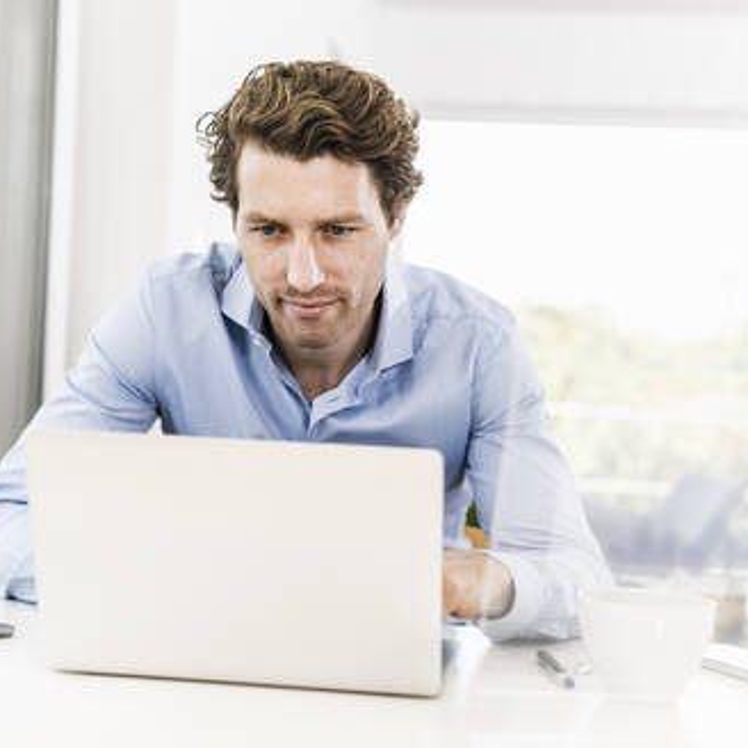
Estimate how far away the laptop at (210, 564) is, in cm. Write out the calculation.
Edge pixels: (34, 554), (441, 575)
True size ≈ 27.2 cm
Apparent size = sqrt((441 - 34)^2 + (575 - 554)^2) = 408 px
Focal length ≈ 1210 px
Depth = focal length * true size / apparent size = 1210 * 27.2 / 408 = 80.7 cm
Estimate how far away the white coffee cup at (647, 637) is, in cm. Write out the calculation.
Edge pixels: (580, 629), (714, 629)
True size ≈ 9.1 cm
Apparent size = 714 - 580 = 134 px
Depth = focal length * true size / apparent size = 1210 * 9.1 / 134 = 82.2 cm
